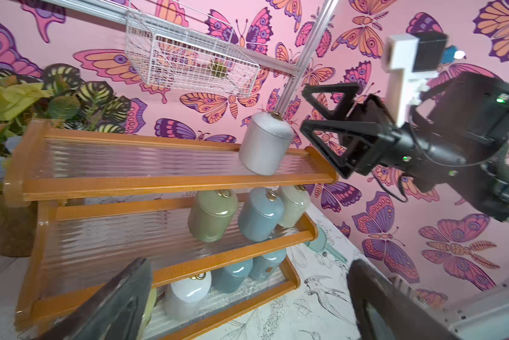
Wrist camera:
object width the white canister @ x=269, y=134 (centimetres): 6.9
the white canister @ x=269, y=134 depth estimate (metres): 0.302
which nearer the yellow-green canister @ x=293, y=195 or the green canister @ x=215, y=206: green canister
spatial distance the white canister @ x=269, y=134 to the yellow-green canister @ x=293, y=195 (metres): 0.190
